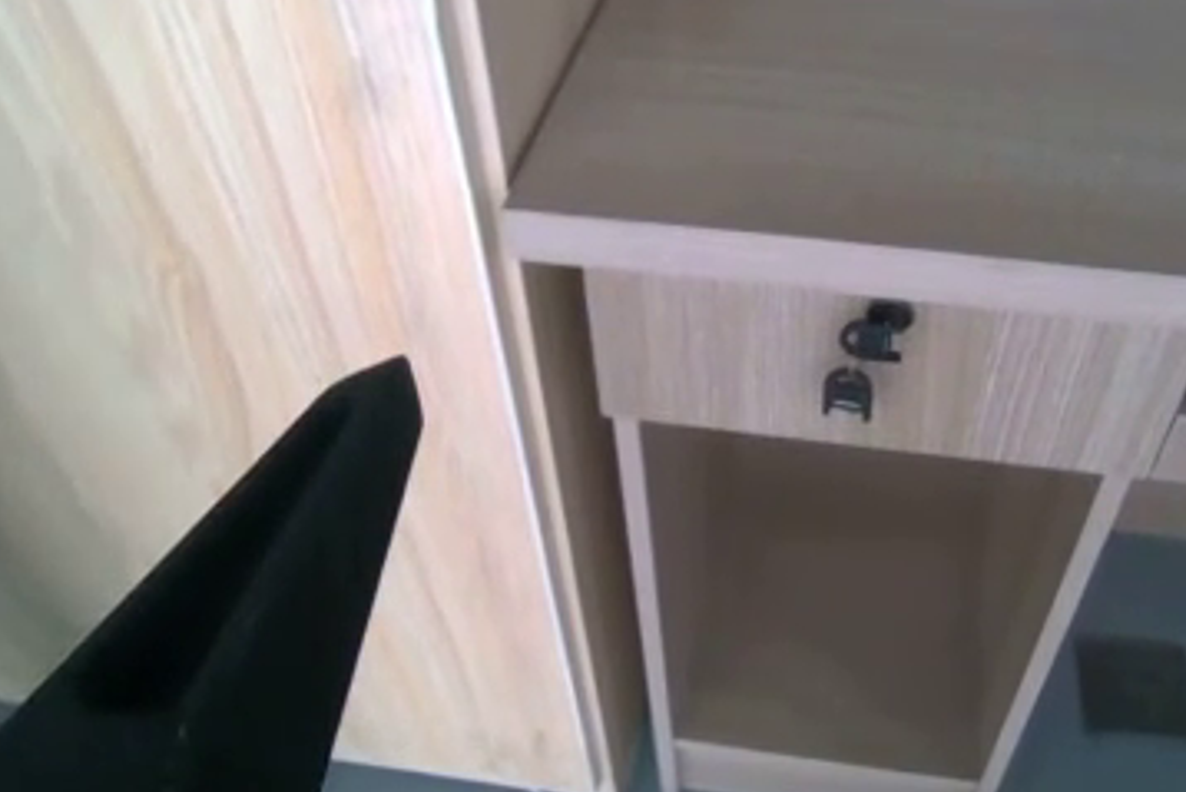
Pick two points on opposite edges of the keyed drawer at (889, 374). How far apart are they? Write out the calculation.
Actual size: about 27.5 cm
Edge pixels: (594, 341), (1174, 406)
Size in pixels = sqrt((1174 - 594)^2 + (406 - 341)^2) = 584 px
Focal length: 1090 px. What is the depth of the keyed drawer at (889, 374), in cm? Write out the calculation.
Distance = focal length * actual size / size in pixels = 1090 * 27.5 / 584 = 51.3 cm
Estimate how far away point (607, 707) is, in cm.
81.5
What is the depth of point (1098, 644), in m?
1.05
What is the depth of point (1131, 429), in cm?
52.3
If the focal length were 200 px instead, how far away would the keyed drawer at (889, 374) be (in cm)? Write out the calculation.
Distance = focal length * actual size / size in pixels = 200 * 27.5 / 584 = 9.4 cm
